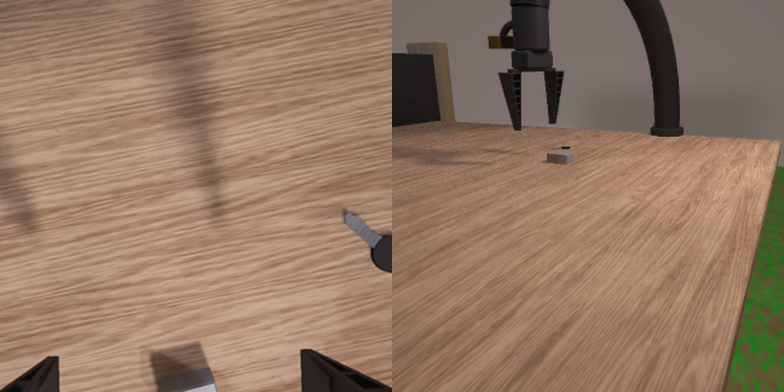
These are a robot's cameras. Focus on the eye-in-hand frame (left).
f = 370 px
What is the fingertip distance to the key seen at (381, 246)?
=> around 14.2 cm
